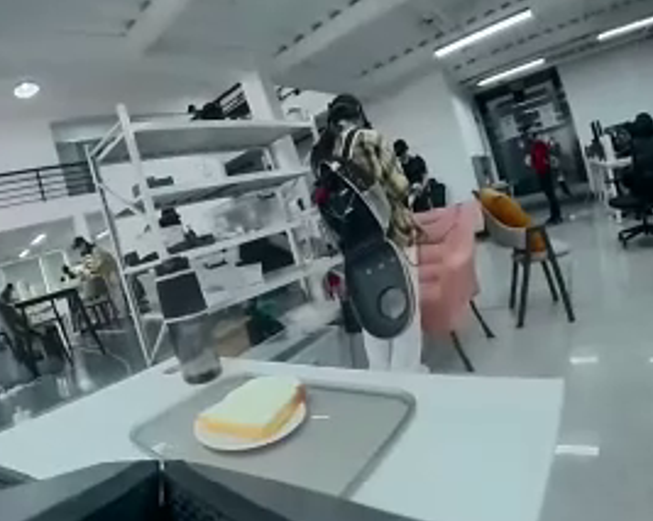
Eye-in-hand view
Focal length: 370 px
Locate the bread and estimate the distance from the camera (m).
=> (250,409), 0.5 m
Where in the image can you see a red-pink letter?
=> I can't answer that: there isn't a red-pink letter in the photo.
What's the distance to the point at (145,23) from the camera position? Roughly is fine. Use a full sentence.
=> The picture puts the point at (145,23) at a depth of 2.4 m.
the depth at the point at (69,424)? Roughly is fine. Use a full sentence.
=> From the lens, the point at (69,424) is about 0.5 m away.
